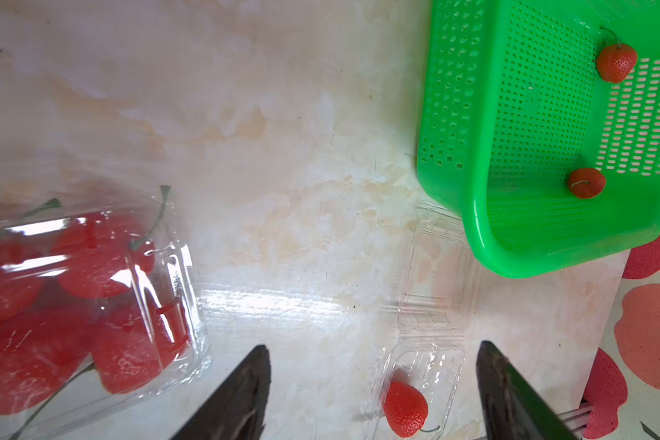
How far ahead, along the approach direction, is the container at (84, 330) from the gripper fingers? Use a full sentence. Measured along the approach axis, the fingertips are short of the container at (84, 330) by 2.8cm.
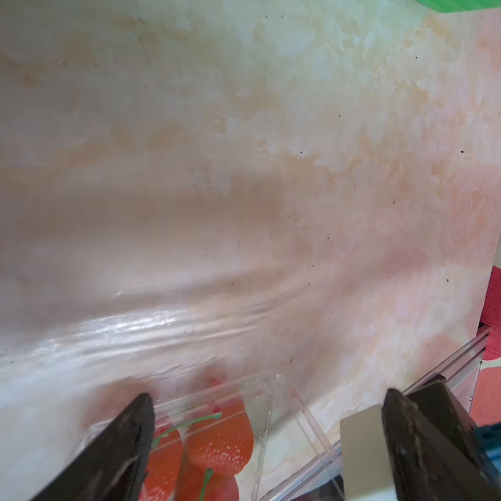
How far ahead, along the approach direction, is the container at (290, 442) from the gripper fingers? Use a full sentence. Measured along the approach axis, the fingertips are short of the container at (290, 442) by 7.8cm.
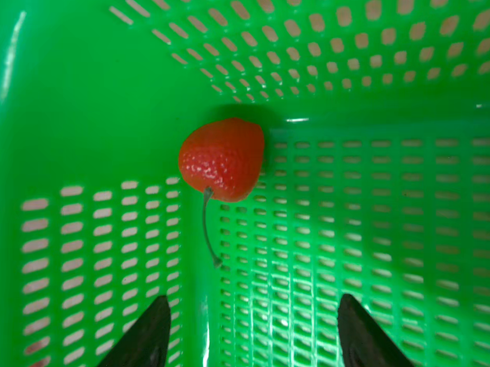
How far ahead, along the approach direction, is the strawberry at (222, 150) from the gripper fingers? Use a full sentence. Measured along the approach axis, the fingertips are short of the strawberry at (222, 150) by 4.3cm.
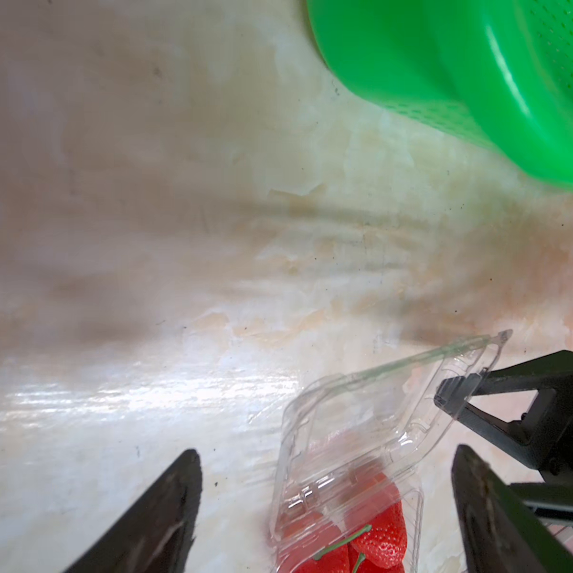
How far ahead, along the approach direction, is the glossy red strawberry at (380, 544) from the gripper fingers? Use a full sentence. Measured along the approach axis, the fingertips are short of the glossy red strawberry at (380, 544) by 4.2cm.
